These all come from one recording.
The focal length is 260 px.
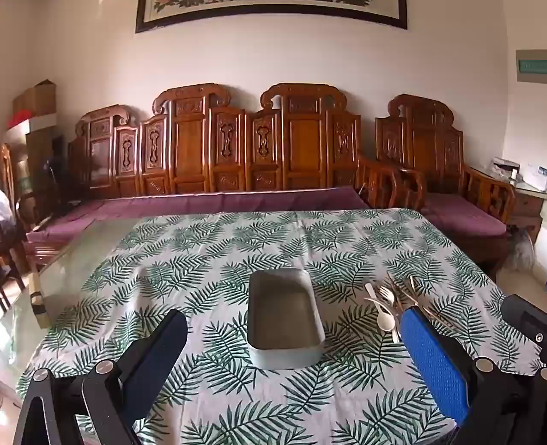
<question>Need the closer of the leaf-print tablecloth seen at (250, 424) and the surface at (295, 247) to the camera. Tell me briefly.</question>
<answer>The leaf-print tablecloth seen at (250, 424) is nearer.</answer>
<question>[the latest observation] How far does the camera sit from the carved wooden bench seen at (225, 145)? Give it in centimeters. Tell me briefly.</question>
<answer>It's about 155 centimetres away.</answer>
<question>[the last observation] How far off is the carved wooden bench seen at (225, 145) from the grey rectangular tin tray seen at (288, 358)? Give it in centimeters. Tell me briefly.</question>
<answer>Just about 140 centimetres.</answer>
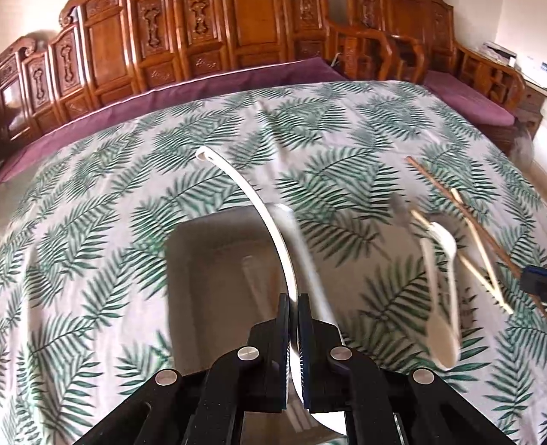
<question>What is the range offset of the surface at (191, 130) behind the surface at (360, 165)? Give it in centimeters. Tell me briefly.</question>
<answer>Around 10 centimetres, I think.</answer>
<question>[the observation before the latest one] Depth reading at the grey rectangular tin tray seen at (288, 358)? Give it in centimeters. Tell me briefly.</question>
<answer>I'd estimate 36 centimetres.</answer>
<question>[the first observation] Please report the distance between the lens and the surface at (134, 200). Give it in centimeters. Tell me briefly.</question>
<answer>About 151 centimetres.</answer>
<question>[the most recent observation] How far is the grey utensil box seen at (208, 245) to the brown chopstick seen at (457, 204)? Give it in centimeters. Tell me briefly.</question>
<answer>That's roughly 34 centimetres.</answer>
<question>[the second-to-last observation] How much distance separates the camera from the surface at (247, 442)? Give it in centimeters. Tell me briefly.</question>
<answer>That's 26 centimetres.</answer>
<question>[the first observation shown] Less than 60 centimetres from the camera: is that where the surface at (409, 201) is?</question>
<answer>No.</answer>
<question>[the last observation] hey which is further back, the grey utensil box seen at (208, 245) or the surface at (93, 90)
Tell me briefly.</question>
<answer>The farther one is the surface at (93, 90).</answer>
